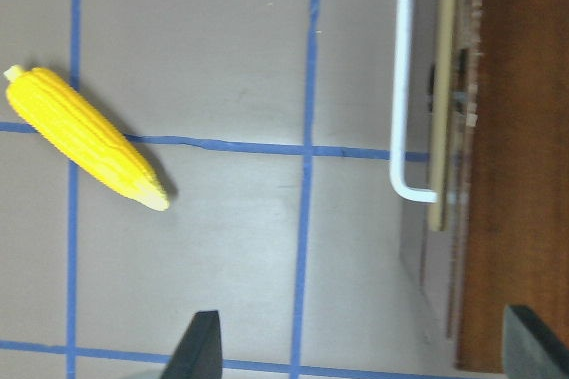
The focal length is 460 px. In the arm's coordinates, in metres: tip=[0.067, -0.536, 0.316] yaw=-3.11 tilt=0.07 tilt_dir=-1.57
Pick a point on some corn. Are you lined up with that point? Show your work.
Corn: pixel (41, 97)
Where the gripper would land: (337, 192)
Gap right in the image ≈ -0.276 m
Gap up in the image ≈ 0.103 m
Image right, in the arm's axes = (cos(yaw), sin(yaw)) = (cos(-3.11), sin(-3.11)) = (-1.000, -0.032)
Image up, in the arm's axes = (-sin(yaw), cos(yaw)) = (0.032, -1.000)
Move = gap right × image right + gap up × image up = -0.276 × (-1.000, -0.032) + 0.103 × (0.032, -1.000) = (0.279, -0.094) m
Target = tip + move = (0.067, -0.536) + (0.279, -0.094) = (0.346, -0.630) m
Distance to move = √(0.279² + (-0.094)²) = 0.294 m
Lined up (within 0.02 m)? 0.294 ≥ 0.02, so no
